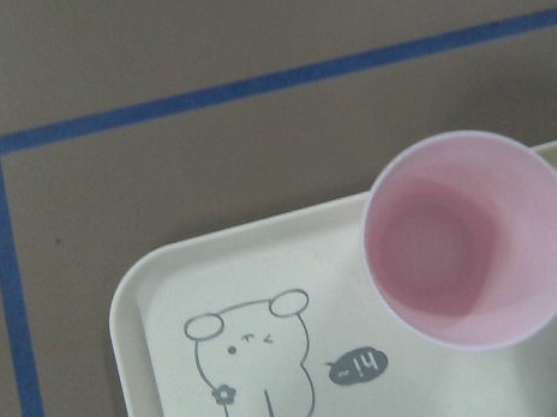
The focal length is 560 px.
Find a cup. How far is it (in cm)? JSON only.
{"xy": [473, 235], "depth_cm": 26.8}
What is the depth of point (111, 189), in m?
0.274
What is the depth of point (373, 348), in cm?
26.4
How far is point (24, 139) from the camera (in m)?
0.276
